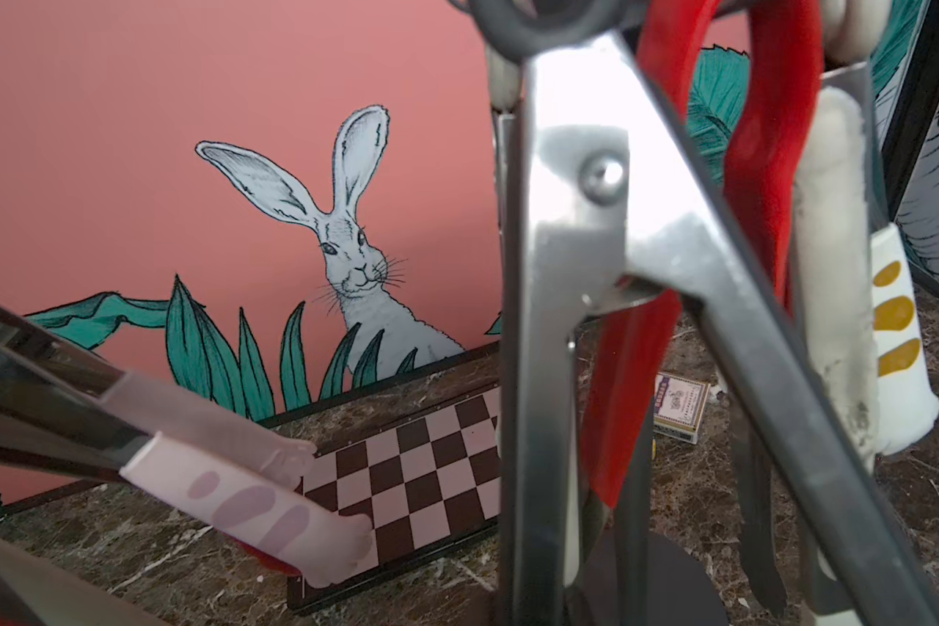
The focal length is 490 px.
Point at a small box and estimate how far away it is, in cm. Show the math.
Location: (678, 404)
Edge pixels: (671, 436), (684, 378)
Apparent size = √((684 - 671)² + (436 - 378)²) = 59 px
Actual size ≈ 6.2 cm
Depth = focal length × actual size / apparent size = 490 × 6.2 / 59 = 51.5 cm
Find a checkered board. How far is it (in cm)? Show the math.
Location: (419, 477)
Edge pixels: (368, 438), (421, 562)
Apparent size = √((421 - 368)² + (562 - 438)²) = 135 px
Actual size ≈ 13.2 cm
Depth = focal length × actual size / apparent size = 490 × 13.2 / 135 = 47.9 cm
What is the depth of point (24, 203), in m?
0.42
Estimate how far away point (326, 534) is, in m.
0.19
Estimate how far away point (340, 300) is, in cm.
55.8
